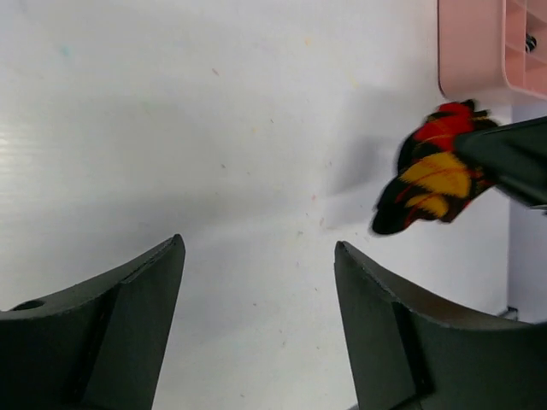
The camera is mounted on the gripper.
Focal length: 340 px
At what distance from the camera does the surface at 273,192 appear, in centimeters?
About 30.8 cm
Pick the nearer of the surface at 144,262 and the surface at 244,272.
The surface at 144,262
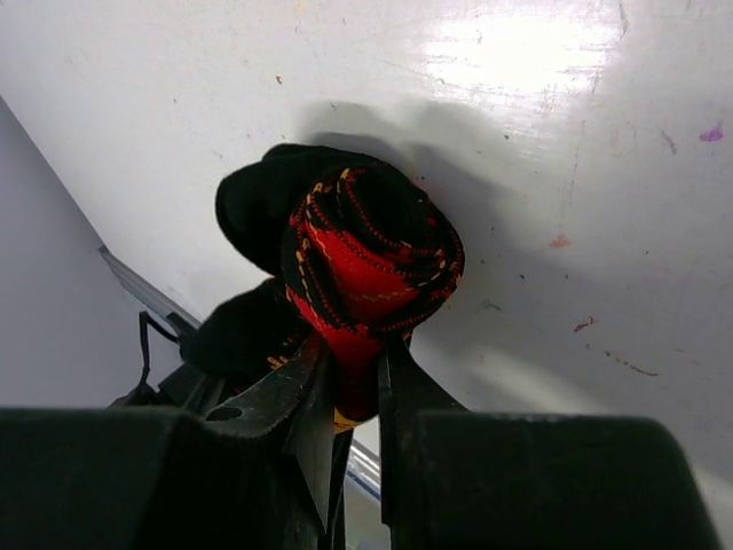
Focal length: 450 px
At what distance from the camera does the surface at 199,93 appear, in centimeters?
About 18.9 cm
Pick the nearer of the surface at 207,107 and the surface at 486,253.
The surface at 486,253
